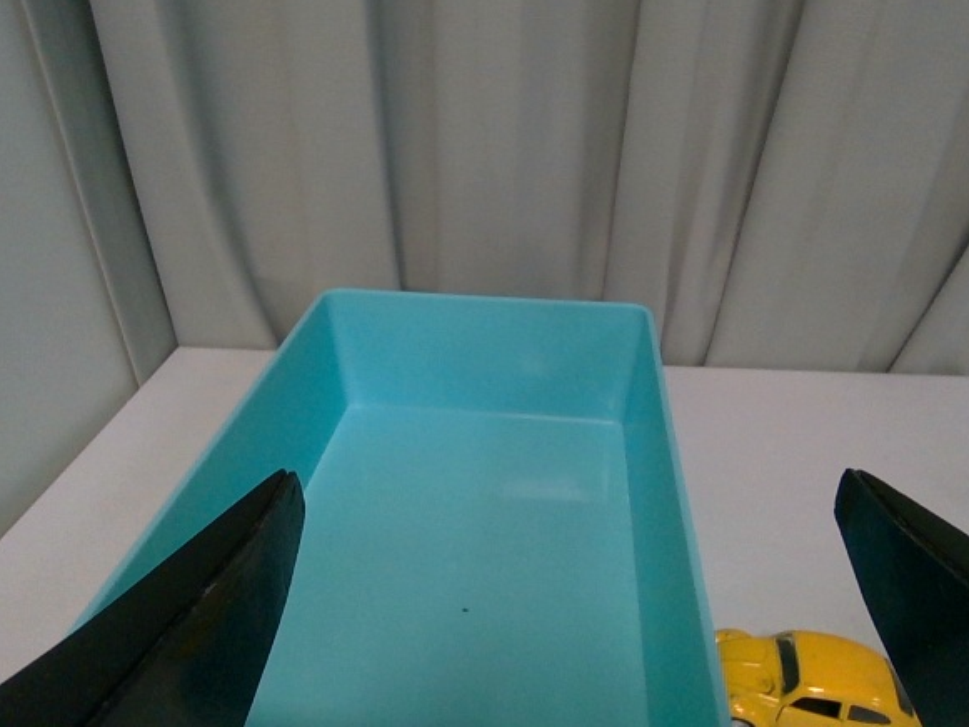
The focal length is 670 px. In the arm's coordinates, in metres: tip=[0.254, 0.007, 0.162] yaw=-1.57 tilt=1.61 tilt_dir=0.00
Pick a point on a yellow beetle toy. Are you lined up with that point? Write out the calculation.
Yellow beetle toy: at (808, 681)
Spot straight below the gripper: below the image
Error right in the image ≈ 0.136 m
Error up in the image ≈ 0.110 m
Image right, in the arm's axes = (cos(yaw), sin(yaw)) = (cos(-1.57), sin(-1.57)) = (0.001, -1.000)
Image up, in the arm's axes = (-sin(yaw), cos(yaw)) = (1.000, 0.001)
Move = error right × image right + error up × image up = 0.136 × (0.001, -1.000) + 0.110 × (1.000, 0.001) = (0.110, -0.136) m
Goal = tip + move = (0.254, 0.007) + (0.110, -0.136) = (0.364, -0.129) m
Distance to move = √(0.110² + (-0.136)²) = 0.175 m
Lined up (within 0.02 m)? 0.175 ≥ 0.02, so no
